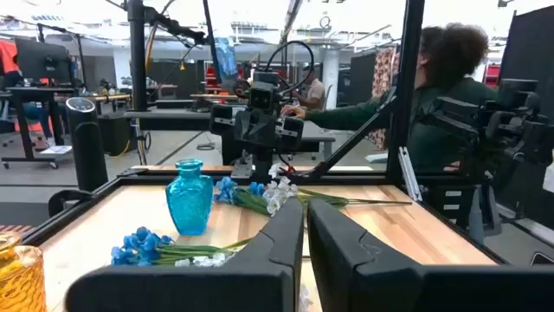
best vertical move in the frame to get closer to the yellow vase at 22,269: down
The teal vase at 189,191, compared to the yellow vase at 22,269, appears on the right side in the image.
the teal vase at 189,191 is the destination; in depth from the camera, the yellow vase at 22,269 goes farther
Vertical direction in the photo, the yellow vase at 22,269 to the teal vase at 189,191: up.
